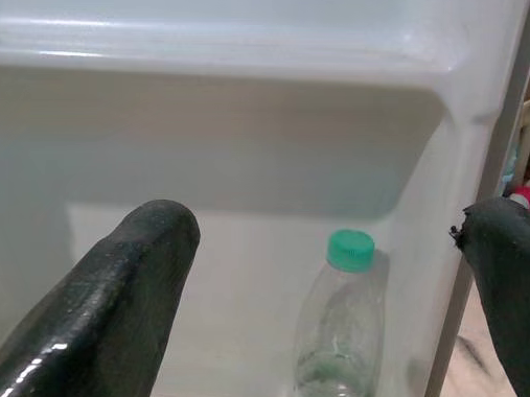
**Where along the depth axis is the green cap at <350, 250>, counting from the camera?**
About 25.0 centimetres from the camera.

**How wide do my fingers need to spread to hold the green cap at <350, 250>?**
Looks like 2.9 centimetres.

